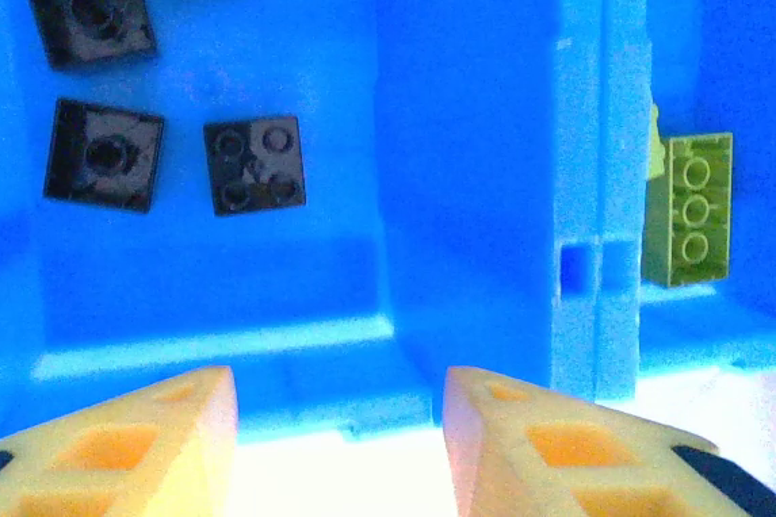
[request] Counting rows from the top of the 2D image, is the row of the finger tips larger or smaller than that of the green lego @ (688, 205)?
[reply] Larger.
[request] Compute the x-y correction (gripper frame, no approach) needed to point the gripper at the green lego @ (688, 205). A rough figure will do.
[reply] 153 millimetres right, then 32 millimetres down.
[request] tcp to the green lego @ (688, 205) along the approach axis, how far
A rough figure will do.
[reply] Roughly 135 millimetres.
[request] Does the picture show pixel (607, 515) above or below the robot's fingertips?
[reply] Below.
